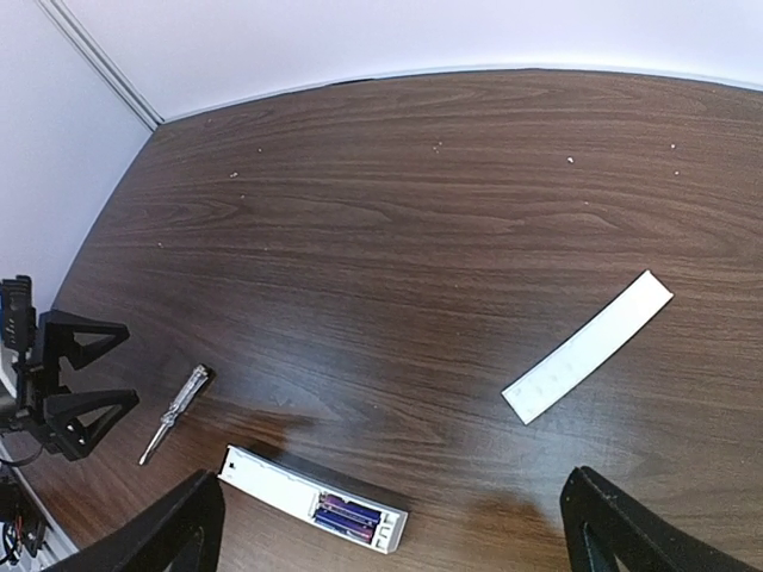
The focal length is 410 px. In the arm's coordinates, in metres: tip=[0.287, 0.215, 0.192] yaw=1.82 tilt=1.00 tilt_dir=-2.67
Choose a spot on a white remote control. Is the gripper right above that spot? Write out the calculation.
White remote control: at (270, 480)
Spot straight below the gripper: (484, 499)
Offset right in the image ~ -0.151 m
Offset up in the image ~ 0.016 m
Image right, in the arm's axes = (cos(yaw), sin(yaw)) = (cos(1.82), sin(1.82)) = (-0.247, 0.969)
Image up, in the arm's axes = (-sin(yaw), cos(yaw)) = (-0.969, -0.247)
Move = offset right * image right + offset up * image up = -0.151 * (-0.247, 0.969) + 0.016 * (-0.969, -0.247) = (0.022, -0.150) m
Target = tip + move = (0.287, 0.215) + (0.022, -0.150) = (0.309, 0.065) m
Length of the move = sqrt(0.022**2 + (-0.150)**2) = 0.152 m
Lined up (within 0.02 m)? 0.152 >= 0.02, so no
